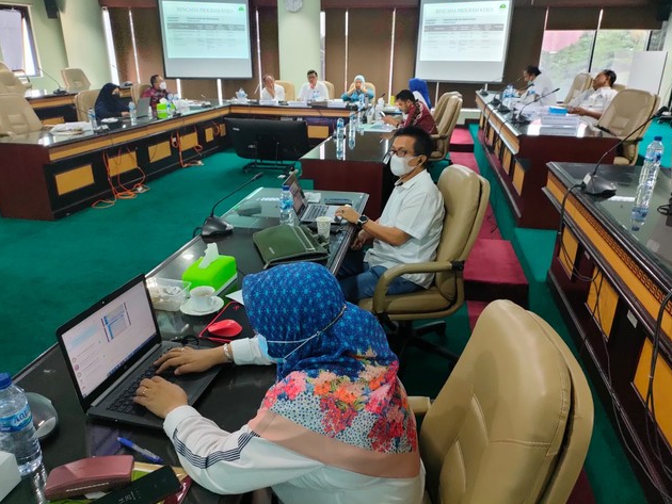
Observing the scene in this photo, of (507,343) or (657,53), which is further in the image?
(657,53)

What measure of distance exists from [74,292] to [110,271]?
0.33m

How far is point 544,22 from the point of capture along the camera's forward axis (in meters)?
7.99

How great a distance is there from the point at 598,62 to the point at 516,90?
1703mm

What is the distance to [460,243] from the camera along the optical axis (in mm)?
1996

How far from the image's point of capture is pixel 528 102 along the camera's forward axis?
5.87m

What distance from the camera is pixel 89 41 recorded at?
9309mm

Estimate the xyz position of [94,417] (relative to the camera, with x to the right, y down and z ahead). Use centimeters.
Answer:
(-55, 38, 107)

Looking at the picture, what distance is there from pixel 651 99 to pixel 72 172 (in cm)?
527

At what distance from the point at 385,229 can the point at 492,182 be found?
3346mm

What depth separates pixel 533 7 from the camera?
7.88 m

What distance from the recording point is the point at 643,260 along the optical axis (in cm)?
153

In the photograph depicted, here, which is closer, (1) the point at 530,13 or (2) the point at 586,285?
(2) the point at 586,285

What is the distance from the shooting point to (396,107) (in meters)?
6.92

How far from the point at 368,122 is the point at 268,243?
405cm

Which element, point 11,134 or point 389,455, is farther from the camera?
point 11,134

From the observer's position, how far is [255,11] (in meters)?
8.71

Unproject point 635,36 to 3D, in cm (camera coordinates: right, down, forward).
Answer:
(541, -390, 845)

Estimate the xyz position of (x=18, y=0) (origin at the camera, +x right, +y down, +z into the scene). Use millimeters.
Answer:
(-5722, -4539, 8443)

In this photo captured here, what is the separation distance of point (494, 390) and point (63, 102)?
8.33m

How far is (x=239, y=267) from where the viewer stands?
71.3 inches

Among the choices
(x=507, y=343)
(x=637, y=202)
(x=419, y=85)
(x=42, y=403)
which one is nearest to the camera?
(x=507, y=343)

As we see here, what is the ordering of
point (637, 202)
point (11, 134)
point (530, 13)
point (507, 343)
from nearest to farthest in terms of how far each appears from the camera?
point (507, 343) → point (637, 202) → point (11, 134) → point (530, 13)
